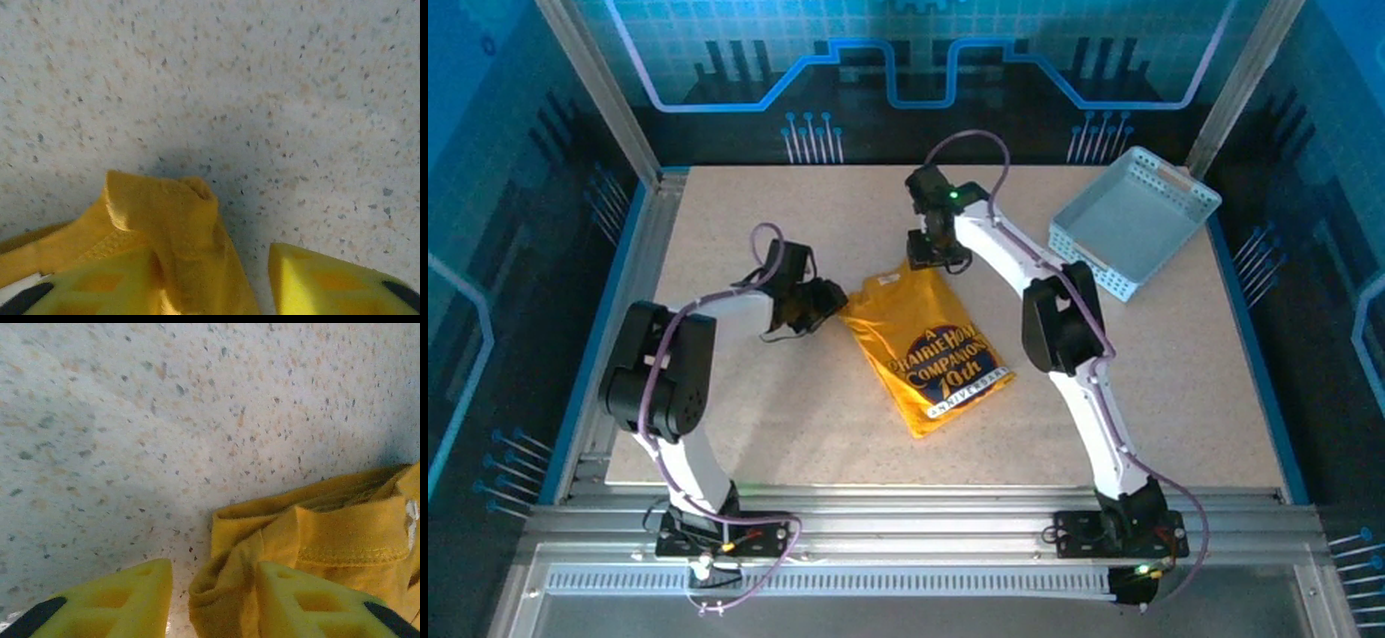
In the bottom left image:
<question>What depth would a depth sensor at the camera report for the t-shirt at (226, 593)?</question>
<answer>8.9 centimeters</answer>
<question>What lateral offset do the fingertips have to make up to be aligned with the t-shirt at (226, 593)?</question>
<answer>Right by 0.5 centimeters</answer>
